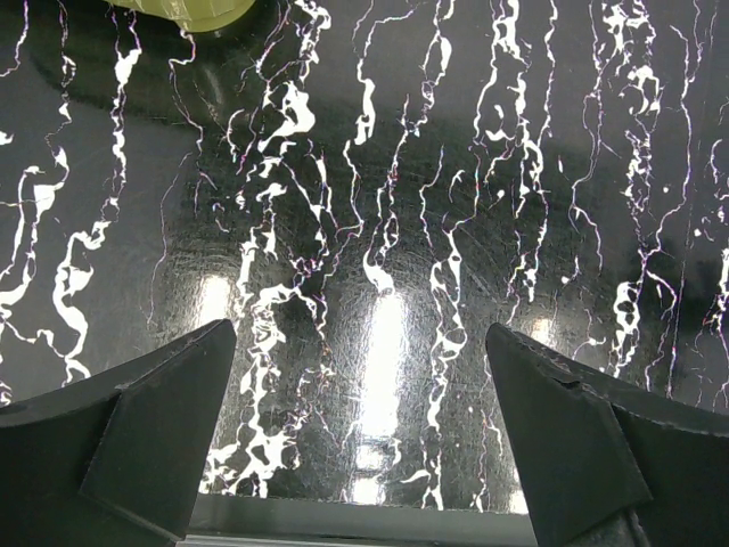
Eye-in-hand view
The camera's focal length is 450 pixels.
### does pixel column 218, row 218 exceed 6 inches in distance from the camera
Yes.

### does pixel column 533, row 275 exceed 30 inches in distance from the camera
No.

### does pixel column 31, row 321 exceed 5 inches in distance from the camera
Yes.

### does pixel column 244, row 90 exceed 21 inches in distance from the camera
No.

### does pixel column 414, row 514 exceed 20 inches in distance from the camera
No.

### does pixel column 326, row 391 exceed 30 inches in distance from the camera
No.

